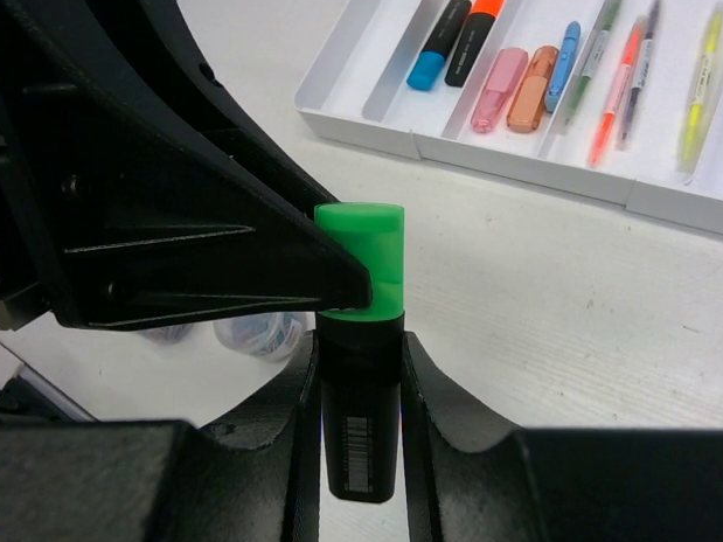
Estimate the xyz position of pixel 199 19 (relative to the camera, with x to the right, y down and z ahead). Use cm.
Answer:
(-21.8, -33.9, 62.2)

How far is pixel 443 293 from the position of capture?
14.43 inches

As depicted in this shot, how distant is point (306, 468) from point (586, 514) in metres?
0.068

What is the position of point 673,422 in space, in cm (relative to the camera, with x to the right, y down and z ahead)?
(19.7, 9.6, 28.2)

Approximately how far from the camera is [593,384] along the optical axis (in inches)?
12.04

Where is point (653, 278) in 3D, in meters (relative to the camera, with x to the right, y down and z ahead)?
(0.205, 0.005, 0.316)

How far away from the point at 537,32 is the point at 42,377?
1.990 ft

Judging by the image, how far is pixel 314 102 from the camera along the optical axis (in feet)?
1.536

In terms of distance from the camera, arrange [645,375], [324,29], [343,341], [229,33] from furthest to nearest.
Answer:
[229,33], [324,29], [645,375], [343,341]

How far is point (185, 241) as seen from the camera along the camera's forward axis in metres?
0.119

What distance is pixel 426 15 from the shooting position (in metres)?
0.463

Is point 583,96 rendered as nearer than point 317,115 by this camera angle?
Yes

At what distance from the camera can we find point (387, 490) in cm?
16.0

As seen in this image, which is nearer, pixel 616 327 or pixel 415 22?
pixel 616 327

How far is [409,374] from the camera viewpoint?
11.0cm

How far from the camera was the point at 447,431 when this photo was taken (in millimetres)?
74

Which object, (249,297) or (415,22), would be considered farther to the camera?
(415,22)

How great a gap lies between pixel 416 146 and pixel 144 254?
1.036ft

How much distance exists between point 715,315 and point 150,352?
470 millimetres

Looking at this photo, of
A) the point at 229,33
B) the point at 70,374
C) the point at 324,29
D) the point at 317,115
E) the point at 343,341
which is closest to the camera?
the point at 343,341

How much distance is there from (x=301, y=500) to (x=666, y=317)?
1.019 ft

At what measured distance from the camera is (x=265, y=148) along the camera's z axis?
0.136m
